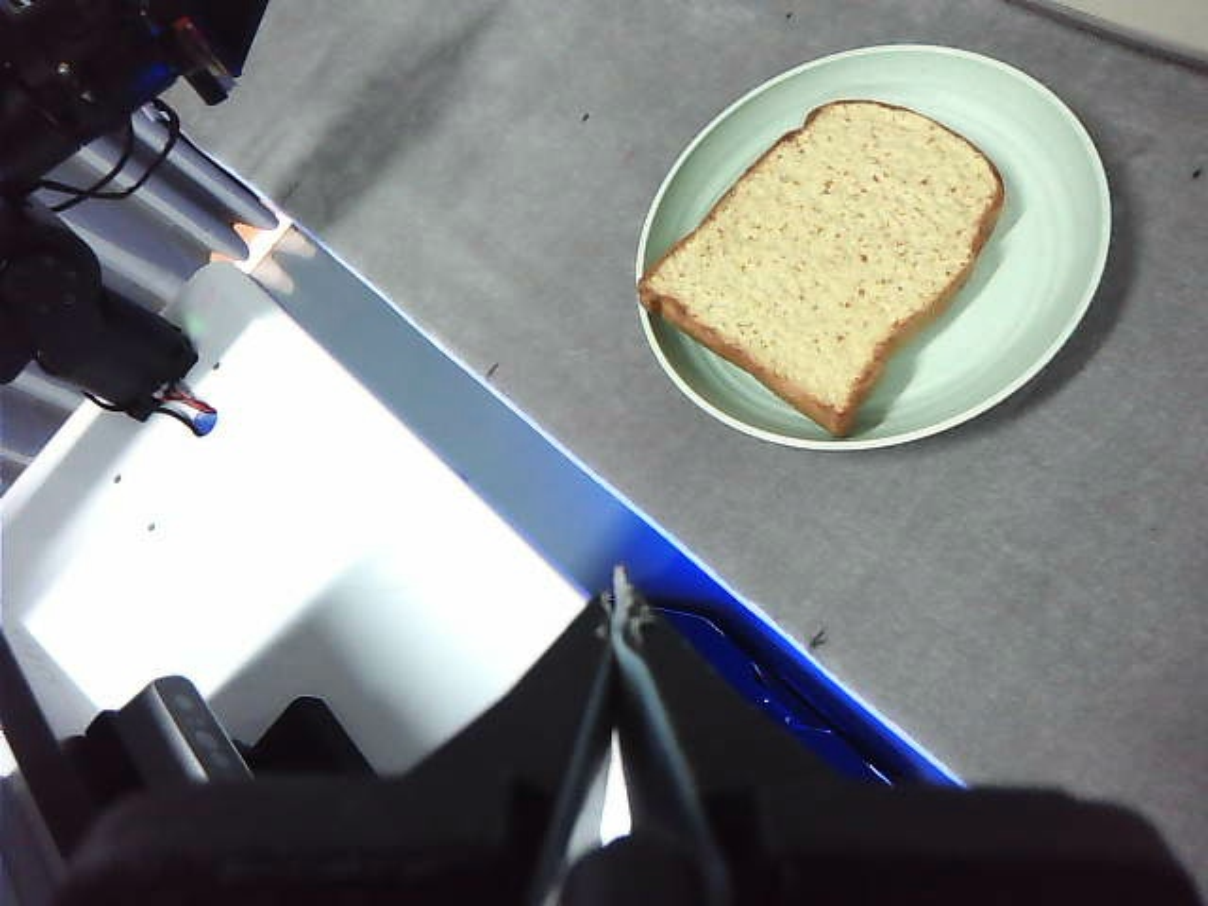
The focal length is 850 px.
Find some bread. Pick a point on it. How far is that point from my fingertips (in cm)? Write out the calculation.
Where the fingertips would meet: pixel (618, 614), depth ~ 13.4 cm
Bread: pixel (850, 234), depth ~ 36.8 cm
Forward = object depth - fingertip depth = 36.8 - 13.4 = 23.4 cm
Right of the fingertips ~ 10.0 cm
Down from the fingertips ~ -11.9 cm
Distance = sqrt(forward**2 + right**2 + down**2) = sqrt(23.4**2 + 10.0**2 + (-11.9)**2) = 28.1 cm
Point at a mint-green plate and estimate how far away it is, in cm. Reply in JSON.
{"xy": [1025, 301], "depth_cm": 35.3}
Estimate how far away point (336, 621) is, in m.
0.43
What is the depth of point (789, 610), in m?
0.35
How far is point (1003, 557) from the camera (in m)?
0.33
